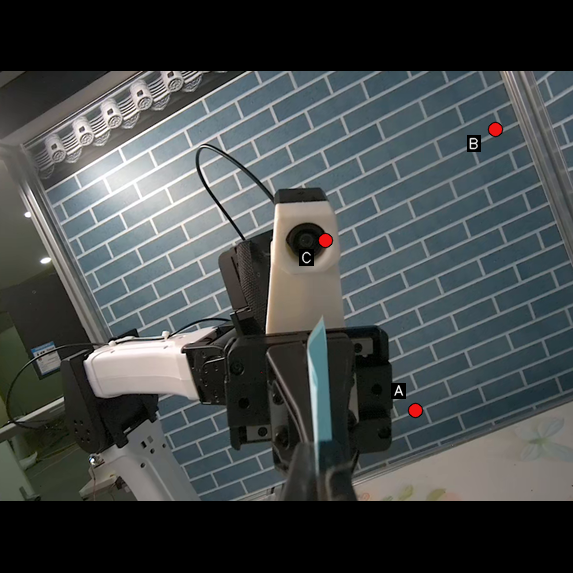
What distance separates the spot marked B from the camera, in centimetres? 58.7 cm
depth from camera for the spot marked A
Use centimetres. 69.7 cm
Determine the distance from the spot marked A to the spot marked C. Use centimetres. 65.4 cm
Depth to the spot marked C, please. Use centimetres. 16.7 cm
